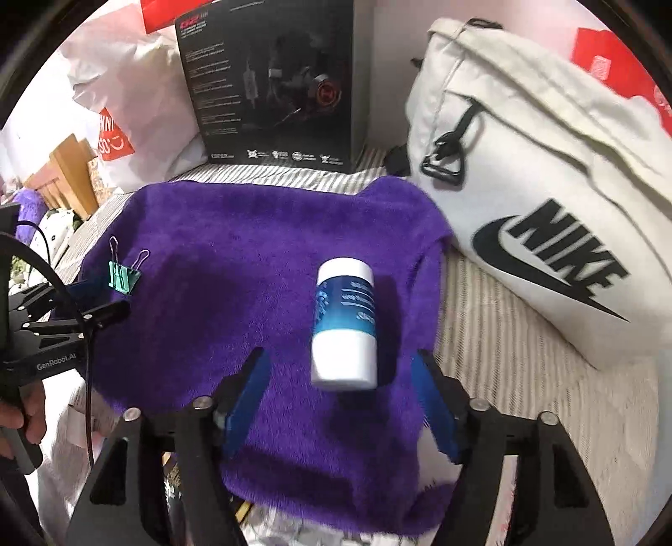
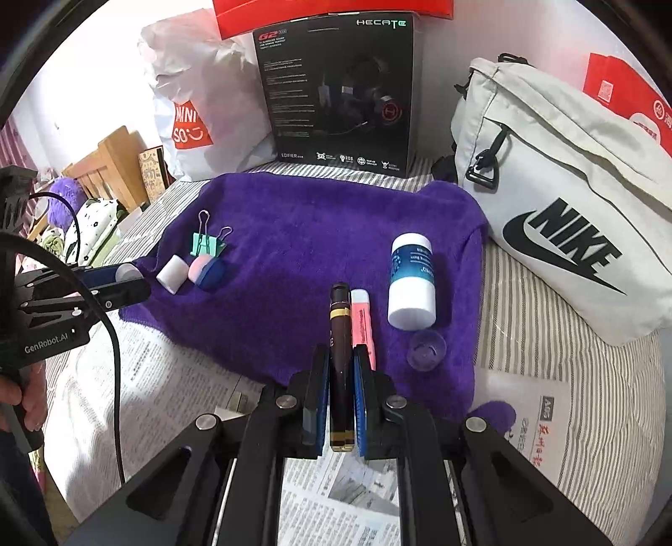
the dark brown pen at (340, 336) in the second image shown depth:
11.5 centimetres
